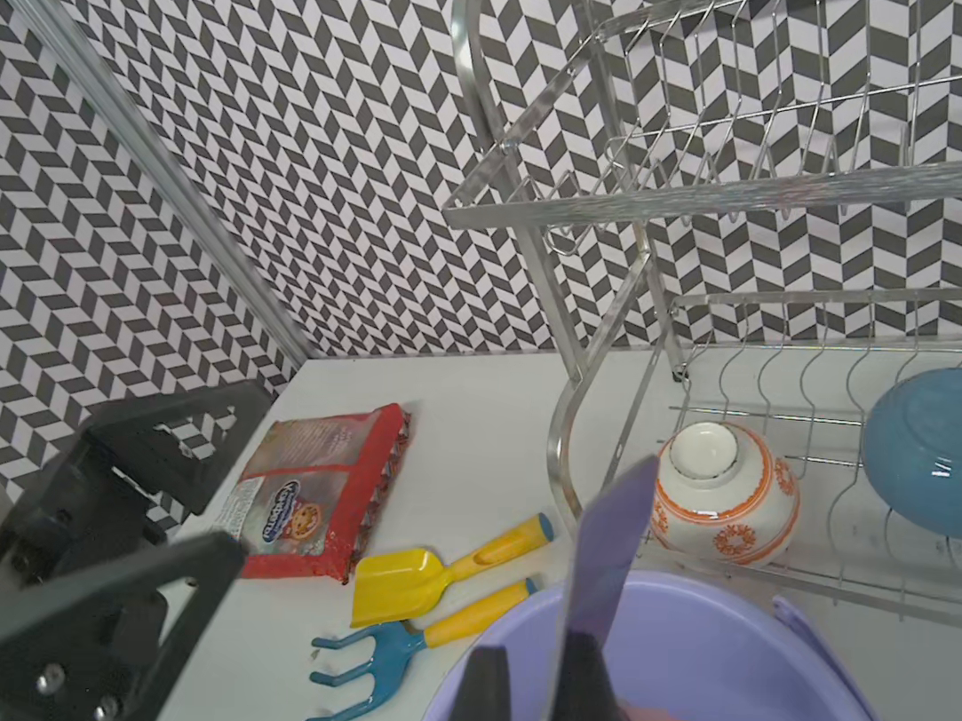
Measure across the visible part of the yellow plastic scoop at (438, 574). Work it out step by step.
Actual span ≈ 16.4 cm
Opposite edges: (354, 596), (524, 553)
Span in pixels = √((524 - 354)² + (596 - 553)²) = 175 px
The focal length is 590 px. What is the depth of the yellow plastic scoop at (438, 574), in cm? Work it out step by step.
Depth = focal length × actual span / span in pixels = 590 × 16.4 / 175 = 55.3 cm
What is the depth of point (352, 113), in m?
0.63
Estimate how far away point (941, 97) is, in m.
0.43
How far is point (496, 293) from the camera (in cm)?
71.2
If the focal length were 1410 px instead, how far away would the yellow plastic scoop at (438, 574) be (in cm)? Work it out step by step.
Depth = focal length × actual span / span in pixels = 1410 × 16.4 / 175 = 132.1 cm
